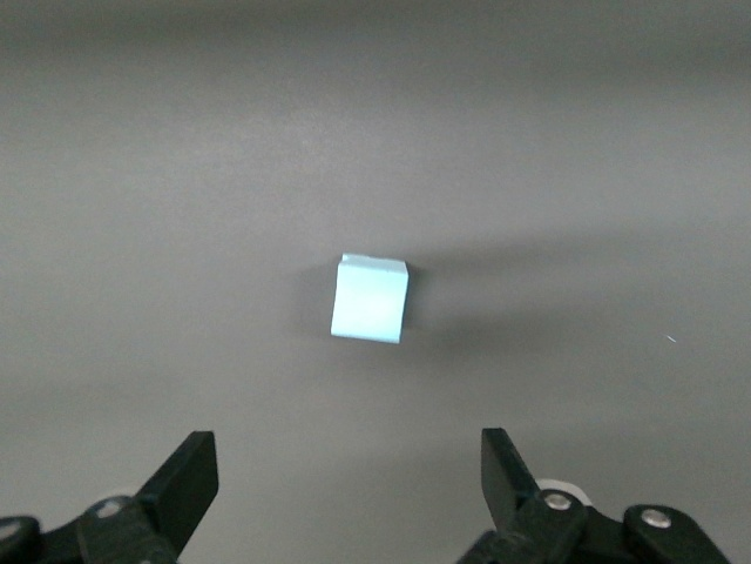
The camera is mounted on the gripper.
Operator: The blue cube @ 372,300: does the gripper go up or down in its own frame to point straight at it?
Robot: Up
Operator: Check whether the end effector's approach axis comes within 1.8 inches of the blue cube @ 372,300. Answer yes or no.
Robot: Yes
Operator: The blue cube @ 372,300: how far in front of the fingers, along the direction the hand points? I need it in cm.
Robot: 20.6 centimeters
